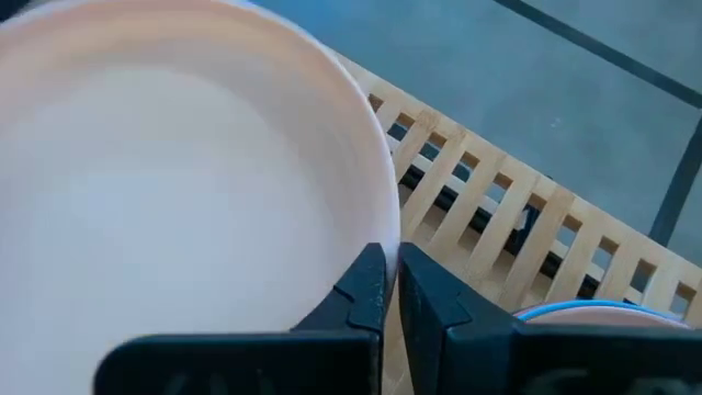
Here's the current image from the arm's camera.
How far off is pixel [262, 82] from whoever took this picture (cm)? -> About 13.7 cm.
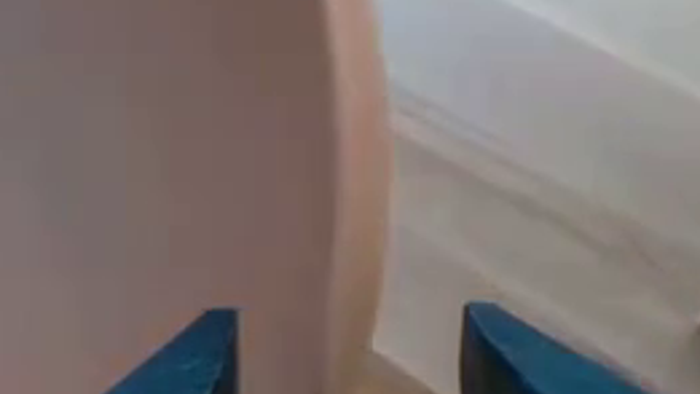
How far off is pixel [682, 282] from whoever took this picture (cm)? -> About 29.8 cm.
